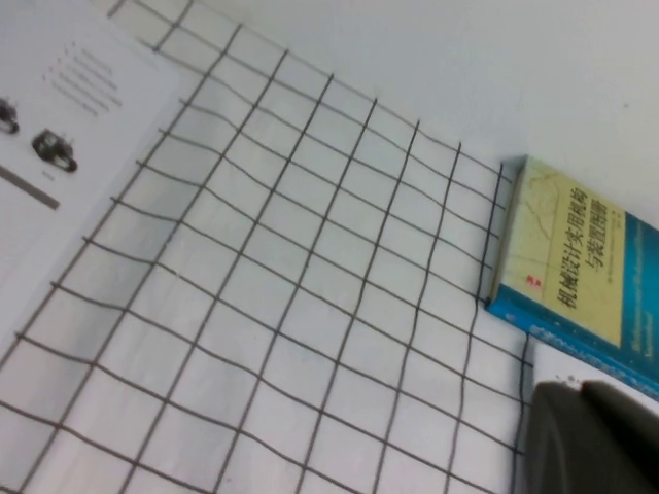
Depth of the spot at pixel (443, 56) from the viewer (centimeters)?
54.6 centimeters
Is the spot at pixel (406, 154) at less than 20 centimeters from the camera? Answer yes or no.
no
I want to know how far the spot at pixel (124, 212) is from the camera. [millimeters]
435 millimeters
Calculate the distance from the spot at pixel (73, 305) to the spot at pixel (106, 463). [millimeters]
100 millimeters
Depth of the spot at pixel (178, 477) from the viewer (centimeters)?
36.0 centimeters
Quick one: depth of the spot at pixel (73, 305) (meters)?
0.389 meters
